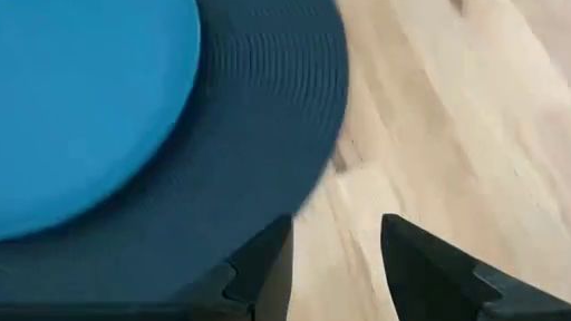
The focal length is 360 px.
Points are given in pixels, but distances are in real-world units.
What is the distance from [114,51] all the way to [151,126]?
3.18 inches

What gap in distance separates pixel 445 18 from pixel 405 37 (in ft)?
0.118

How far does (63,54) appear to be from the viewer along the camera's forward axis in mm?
302

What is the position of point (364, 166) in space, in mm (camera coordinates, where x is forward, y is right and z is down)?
(243, 53, 4)

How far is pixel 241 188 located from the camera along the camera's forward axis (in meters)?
0.247

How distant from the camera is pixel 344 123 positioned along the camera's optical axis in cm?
25.5

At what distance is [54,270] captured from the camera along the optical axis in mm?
244

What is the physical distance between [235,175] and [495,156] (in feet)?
0.575

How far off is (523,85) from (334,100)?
0.135 metres

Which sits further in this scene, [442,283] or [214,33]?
[214,33]

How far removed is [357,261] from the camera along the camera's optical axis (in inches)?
8.77

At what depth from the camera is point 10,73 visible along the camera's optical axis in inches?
11.87

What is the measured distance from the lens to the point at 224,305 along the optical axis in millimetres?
55

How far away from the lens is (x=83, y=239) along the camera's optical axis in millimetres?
249

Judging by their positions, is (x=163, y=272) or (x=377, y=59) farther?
(x=377, y=59)

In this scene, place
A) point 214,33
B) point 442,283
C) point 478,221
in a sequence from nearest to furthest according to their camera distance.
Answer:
point 442,283
point 478,221
point 214,33

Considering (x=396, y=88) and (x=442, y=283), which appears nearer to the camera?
(x=442, y=283)

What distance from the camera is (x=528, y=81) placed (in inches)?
9.80

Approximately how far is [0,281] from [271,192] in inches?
7.51

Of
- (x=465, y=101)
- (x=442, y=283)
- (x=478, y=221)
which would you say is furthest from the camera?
(x=465, y=101)

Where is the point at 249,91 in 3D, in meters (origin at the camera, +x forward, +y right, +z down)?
(0.271, -0.027, -0.051)

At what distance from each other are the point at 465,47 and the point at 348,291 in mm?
196

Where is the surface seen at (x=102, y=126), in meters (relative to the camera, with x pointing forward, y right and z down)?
(0.274, -0.136, -0.025)
